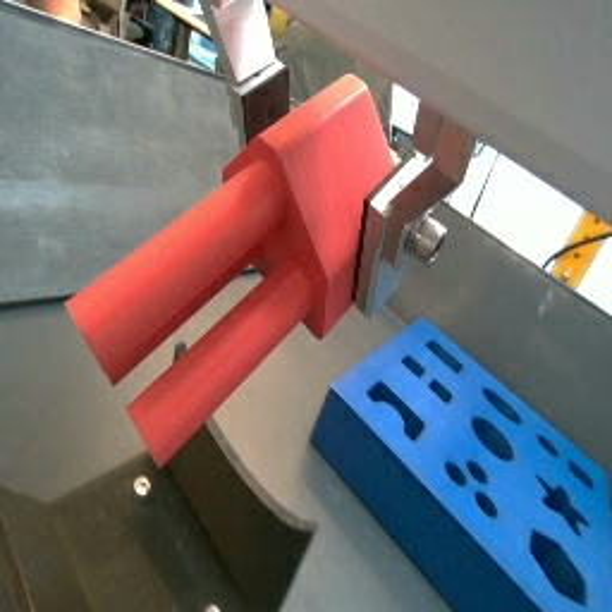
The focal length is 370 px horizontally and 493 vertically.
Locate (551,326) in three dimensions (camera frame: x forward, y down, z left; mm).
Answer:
(480, 20, -327)

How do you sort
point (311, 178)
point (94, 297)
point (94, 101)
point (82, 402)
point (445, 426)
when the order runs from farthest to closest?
point (94, 101)
point (445, 426)
point (82, 402)
point (311, 178)
point (94, 297)

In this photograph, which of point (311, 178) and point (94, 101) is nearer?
point (311, 178)

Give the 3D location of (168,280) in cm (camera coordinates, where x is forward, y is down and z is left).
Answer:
(9.4, -0.5, 3.3)

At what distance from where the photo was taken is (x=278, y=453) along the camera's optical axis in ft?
1.025

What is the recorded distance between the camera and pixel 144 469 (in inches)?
9.74

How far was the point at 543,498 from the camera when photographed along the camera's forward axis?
32.3 cm

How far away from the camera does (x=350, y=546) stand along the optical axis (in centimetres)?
27.8

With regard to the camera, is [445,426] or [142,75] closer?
[445,426]

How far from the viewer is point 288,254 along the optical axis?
121 millimetres

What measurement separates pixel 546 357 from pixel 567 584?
25.9cm

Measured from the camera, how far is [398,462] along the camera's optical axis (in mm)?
285

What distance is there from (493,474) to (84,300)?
333mm

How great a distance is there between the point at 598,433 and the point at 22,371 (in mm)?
601

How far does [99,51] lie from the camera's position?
0.391 meters

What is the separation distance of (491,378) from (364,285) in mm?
390

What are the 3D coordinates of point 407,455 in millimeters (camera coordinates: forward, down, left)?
(289, 87, -84)

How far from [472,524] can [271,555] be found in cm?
15.4

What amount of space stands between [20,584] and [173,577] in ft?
0.249

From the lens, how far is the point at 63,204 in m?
0.341

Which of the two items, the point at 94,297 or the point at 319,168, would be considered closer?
the point at 94,297

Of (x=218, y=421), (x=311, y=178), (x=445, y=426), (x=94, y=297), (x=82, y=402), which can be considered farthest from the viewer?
(x=445, y=426)

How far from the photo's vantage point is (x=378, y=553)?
0.928ft
